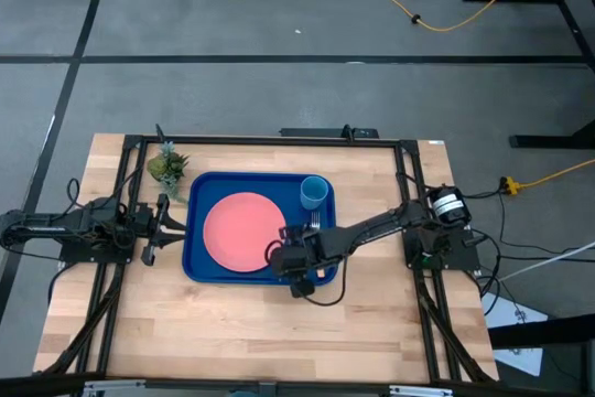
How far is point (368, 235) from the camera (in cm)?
71.4
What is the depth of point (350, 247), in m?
0.737
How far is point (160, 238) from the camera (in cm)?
85.2
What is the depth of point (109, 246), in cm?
92.7
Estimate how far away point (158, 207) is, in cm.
90.8
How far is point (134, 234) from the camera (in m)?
0.867
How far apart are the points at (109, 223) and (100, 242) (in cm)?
13.9
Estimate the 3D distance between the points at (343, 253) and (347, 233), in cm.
4.3
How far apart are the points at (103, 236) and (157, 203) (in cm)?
17.1
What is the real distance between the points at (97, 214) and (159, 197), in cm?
15.5
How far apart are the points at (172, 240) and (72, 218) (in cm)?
25.1
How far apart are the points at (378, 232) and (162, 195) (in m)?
0.533
